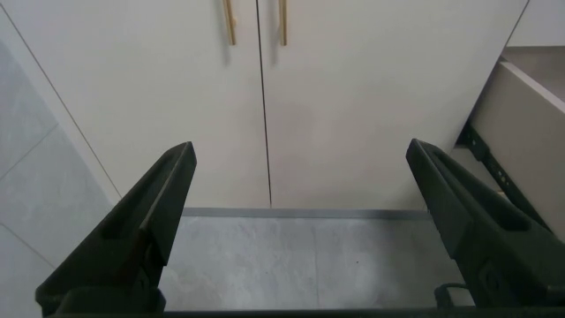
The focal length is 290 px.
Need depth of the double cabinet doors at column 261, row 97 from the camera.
Around 21.7 in
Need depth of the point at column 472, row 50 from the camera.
Around 18.8 in
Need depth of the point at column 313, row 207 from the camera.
Around 30.9 in
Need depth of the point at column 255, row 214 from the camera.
Around 35.7 in
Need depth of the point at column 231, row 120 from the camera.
Around 23.2 in
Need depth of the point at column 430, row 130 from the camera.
Around 23.4 in
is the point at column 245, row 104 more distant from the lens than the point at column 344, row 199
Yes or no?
No
